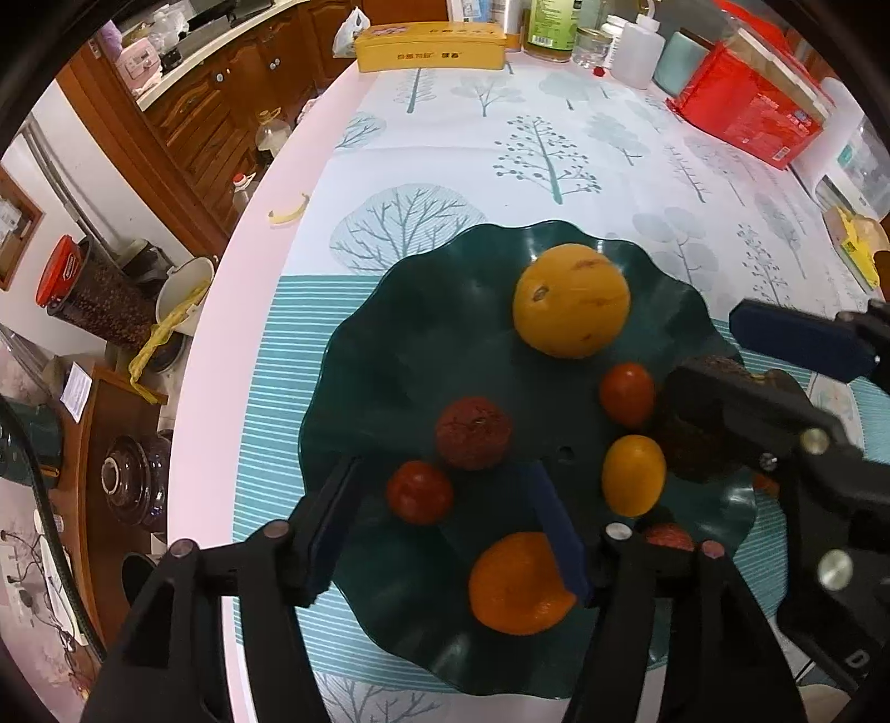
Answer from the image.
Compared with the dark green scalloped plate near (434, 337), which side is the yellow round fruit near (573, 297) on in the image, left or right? right
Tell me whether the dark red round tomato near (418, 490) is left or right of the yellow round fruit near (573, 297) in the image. left
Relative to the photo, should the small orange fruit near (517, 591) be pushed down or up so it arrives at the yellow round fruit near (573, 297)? up
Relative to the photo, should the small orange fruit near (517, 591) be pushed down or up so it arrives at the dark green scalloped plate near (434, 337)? up
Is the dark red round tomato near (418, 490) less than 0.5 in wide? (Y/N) N
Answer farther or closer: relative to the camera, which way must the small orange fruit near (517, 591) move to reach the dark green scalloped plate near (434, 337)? farther
